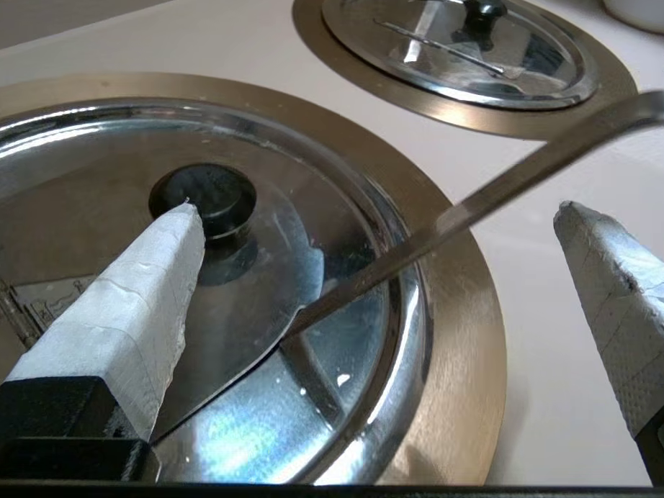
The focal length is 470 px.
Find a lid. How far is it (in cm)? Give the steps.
Location: (466, 43)
Opposite edges: (322, 7), (597, 76)
Size in pixels = √((597 − 322)² + (76 − 7)²) = 284 px
Physical size ≈ 24.5 cm
Distance from the camera = focal length × physical size ÷ size in pixels = 470 × 24.5 ÷ 284 = 40.5 cm
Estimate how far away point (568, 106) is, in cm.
35.7
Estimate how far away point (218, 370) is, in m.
0.169
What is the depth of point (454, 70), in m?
0.367
